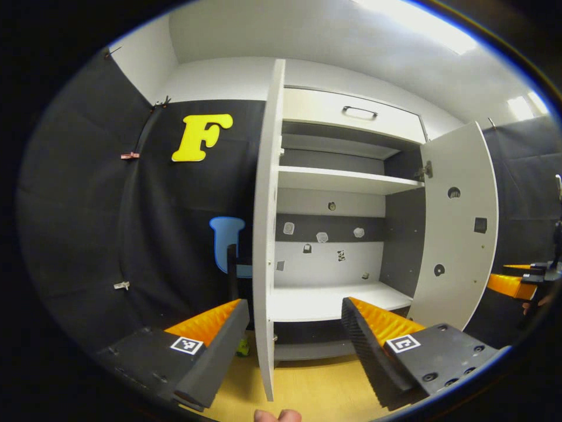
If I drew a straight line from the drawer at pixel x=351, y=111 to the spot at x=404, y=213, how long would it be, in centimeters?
~47.5 cm
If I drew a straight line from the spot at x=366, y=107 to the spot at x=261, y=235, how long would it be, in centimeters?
~59.3 cm
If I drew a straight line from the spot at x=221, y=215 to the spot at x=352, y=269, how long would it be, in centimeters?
~66.3 cm
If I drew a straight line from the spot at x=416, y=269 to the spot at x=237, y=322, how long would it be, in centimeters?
~65.1 cm
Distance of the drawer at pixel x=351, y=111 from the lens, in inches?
~19.0 in
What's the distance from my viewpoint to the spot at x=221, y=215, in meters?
~0.834 m
